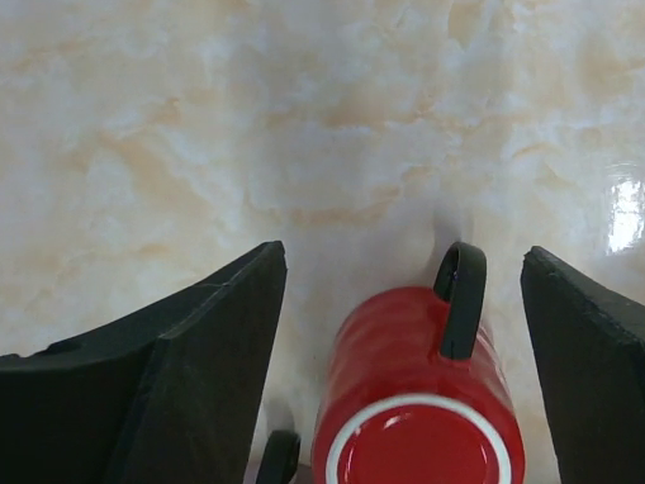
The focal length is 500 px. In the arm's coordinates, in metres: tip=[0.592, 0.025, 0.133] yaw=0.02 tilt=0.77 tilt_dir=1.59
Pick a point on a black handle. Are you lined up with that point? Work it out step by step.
Black handle: at (281, 454)
Going straight down, the gripper lands at: (402, 212)
Offset right in the image ≈ -0.059 m
Offset up in the image ≈ -0.116 m
Image right, in the arm's axes = (cos(yaw), sin(yaw)) = (cos(0.02), sin(0.02)) = (1.000, 0.020)
Image up, in the arm's axes = (-sin(yaw), cos(yaw)) = (-0.020, 1.000)
Move = offset right × image right + offset up × image up = -0.059 × (1.000, 0.020) + (-0.116) × (-0.020, 1.000) = (-0.057, -0.117) m
Target = tip + move = (0.592, 0.025) + (-0.057, -0.117) = (0.535, -0.092) m
Length of the move = √((-0.057)² + (-0.117)²) = 0.130 m
Lined up (within 0.02 m)? 0.130 ≥ 0.02, so no
